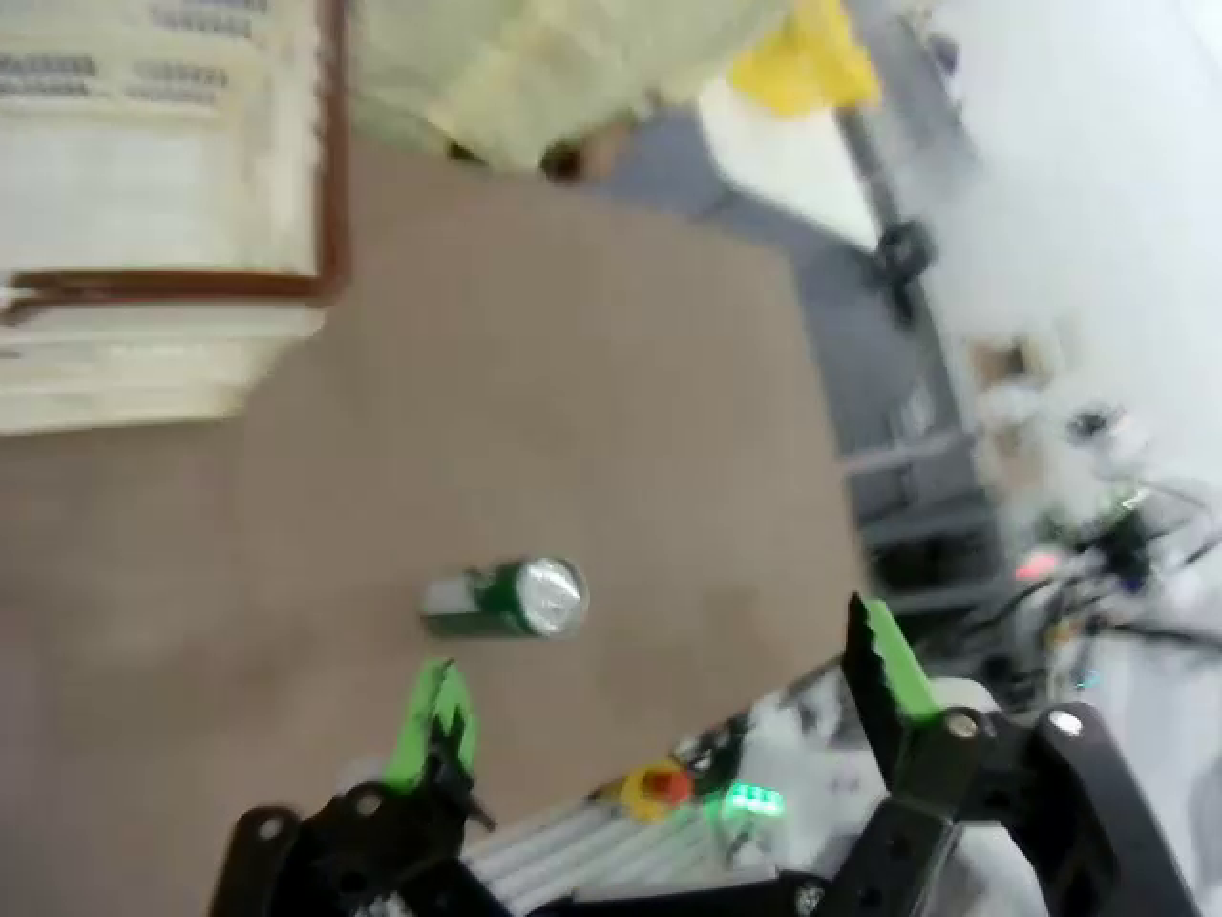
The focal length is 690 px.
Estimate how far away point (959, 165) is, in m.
3.948
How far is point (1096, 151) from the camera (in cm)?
322.4
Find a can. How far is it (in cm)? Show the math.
Location: (503, 597)
Endpoints: (505, 562), (505, 637)
Size in pixels = 637 - 562 = 75 px
Physical size ~ 4.8 cm
Distance from the camera = focal length * physical size / size in pixels = 690 * 4.8 / 75 = 44.2 cm
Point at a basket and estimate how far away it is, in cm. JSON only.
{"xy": [117, 363], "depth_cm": 27.2}
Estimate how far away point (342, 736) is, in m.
0.429
